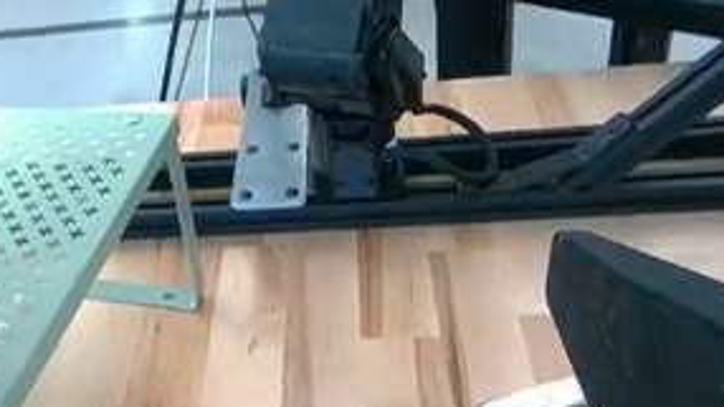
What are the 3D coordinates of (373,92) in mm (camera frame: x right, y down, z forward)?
(5, -68, 502)

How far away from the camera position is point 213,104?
2.196 feet

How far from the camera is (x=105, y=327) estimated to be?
49.2 cm

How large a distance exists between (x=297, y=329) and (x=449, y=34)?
0.428 metres

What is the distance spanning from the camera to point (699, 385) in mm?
90

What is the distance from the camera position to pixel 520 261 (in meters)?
0.527

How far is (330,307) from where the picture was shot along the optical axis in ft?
1.640

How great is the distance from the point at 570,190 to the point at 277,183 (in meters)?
0.186

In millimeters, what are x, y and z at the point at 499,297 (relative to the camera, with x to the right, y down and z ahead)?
(76, 52, 505)

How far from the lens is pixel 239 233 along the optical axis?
0.553 metres

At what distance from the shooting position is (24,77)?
7.953 feet

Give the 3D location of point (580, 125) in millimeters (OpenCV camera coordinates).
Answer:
(148, -56, 608)

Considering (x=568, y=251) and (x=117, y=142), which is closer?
(x=568, y=251)

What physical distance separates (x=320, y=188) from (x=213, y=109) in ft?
0.516

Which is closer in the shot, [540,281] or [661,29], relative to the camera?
[540,281]

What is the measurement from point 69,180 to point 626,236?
0.337m

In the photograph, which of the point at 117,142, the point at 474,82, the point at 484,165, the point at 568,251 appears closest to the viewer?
the point at 568,251

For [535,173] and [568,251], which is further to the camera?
[535,173]

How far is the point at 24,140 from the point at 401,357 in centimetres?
23.6

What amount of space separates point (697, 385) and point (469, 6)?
2.393 feet

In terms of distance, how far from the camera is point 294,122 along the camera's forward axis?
2.011 ft

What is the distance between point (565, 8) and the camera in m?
0.734

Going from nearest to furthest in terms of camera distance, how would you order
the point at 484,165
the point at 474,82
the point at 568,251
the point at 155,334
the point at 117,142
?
the point at 568,251 → the point at 117,142 → the point at 155,334 → the point at 484,165 → the point at 474,82
